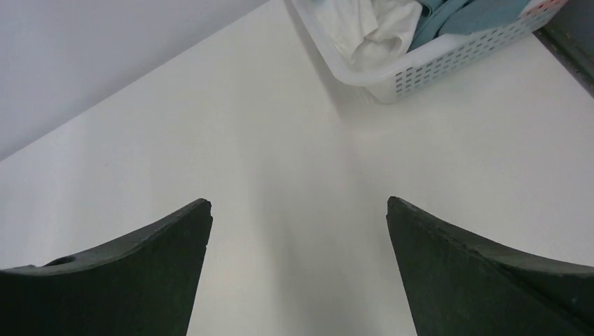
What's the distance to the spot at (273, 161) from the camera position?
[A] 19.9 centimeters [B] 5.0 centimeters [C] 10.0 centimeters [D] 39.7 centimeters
[D] 39.7 centimeters
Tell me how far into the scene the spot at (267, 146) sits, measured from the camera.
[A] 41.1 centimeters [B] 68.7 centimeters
[A] 41.1 centimeters
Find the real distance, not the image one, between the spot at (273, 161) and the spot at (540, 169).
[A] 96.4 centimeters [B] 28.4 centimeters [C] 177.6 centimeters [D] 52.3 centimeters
[B] 28.4 centimeters
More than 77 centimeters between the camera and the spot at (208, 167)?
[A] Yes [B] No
[B] No
